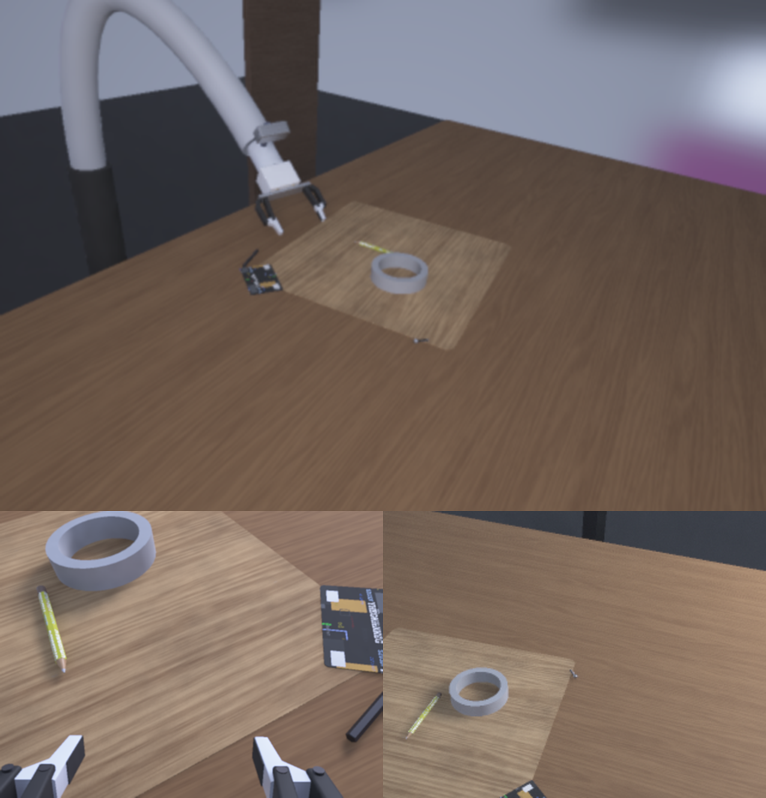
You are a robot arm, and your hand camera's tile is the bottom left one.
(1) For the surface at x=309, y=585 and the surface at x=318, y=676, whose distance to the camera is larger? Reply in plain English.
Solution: The surface at x=309, y=585 is more distant.
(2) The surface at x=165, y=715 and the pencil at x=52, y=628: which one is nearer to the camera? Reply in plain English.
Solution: The surface at x=165, y=715, I think.
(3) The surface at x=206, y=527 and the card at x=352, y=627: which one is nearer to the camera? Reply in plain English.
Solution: Closer: the card at x=352, y=627
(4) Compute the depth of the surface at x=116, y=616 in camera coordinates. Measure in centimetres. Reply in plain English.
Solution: Around 26.4 cm.
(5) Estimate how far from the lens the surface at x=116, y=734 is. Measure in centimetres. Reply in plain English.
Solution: About 19.6 cm.
